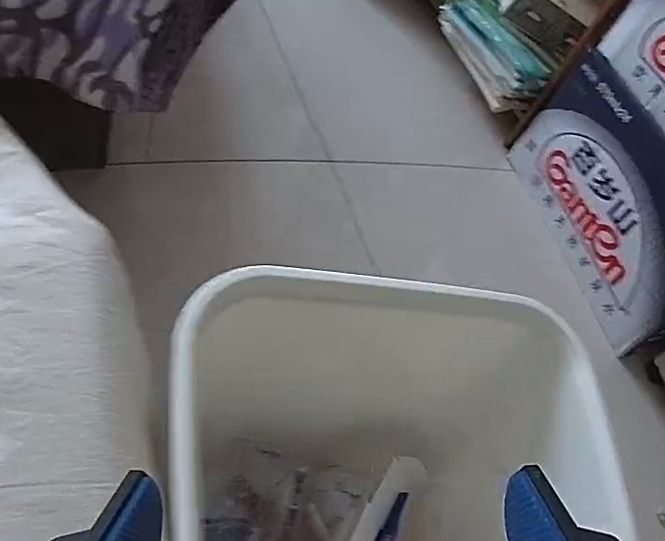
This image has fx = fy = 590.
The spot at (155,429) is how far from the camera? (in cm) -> 22.9 cm
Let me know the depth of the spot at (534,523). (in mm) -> 94 mm
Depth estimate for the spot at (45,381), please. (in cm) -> 20.1 cm
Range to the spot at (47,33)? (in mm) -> 383 mm
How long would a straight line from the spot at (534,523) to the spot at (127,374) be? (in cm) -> 17.6 cm
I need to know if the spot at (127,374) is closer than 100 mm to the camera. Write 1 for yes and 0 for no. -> 0
